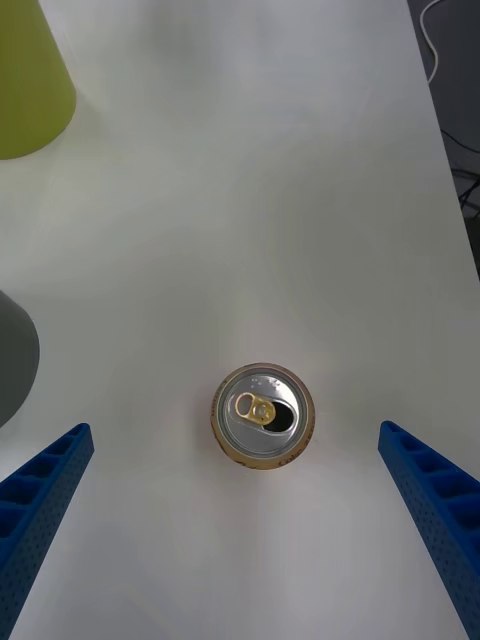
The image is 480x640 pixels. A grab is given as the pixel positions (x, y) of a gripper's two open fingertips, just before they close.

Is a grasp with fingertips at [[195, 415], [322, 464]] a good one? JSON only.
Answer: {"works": true}

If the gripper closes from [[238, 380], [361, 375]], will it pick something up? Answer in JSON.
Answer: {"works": false, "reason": "finger_hits_object"}

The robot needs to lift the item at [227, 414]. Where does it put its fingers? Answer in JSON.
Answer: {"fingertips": [[200, 424], [327, 415]]}

